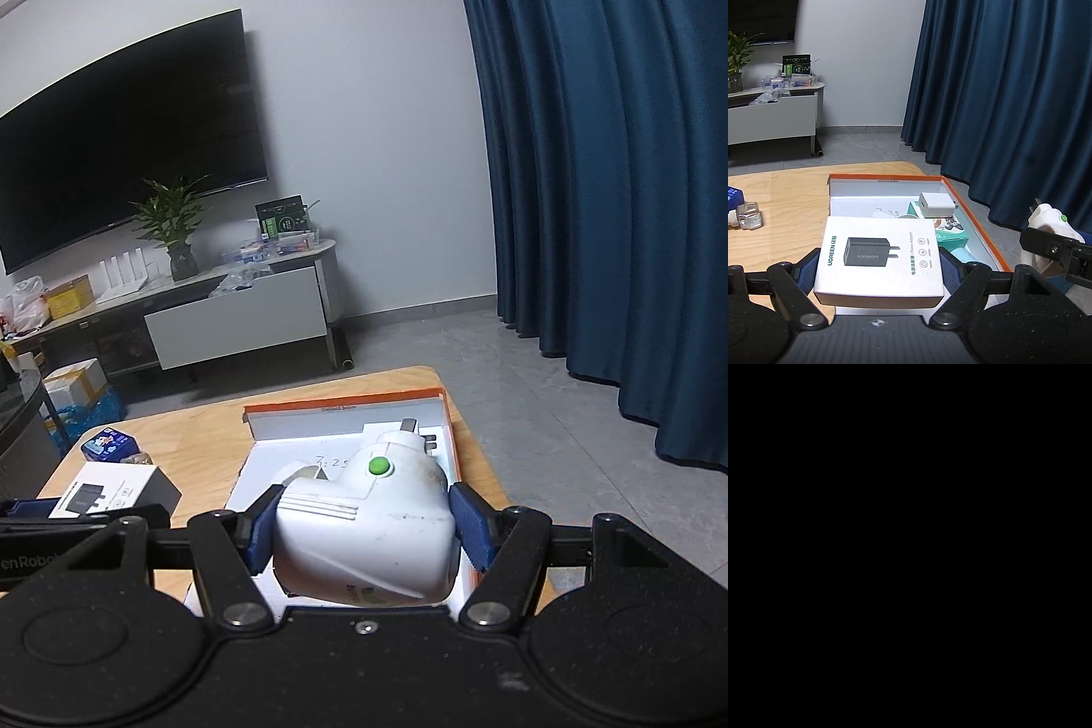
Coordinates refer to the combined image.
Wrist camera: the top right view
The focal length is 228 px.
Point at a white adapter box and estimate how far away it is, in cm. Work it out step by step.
Pixel: (878, 257)
Opposite edges: (818, 261), (940, 265)
Size in pixels = sqrt((940 - 818)^2 + (265 - 261)^2) = 122 px
True size: about 7.2 cm
Distance from the camera = focal length * true size / size in pixels = 228 * 7.2 / 122 = 13.5 cm
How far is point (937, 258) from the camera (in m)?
0.131
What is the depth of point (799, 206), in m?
0.390
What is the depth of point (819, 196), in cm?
42.0
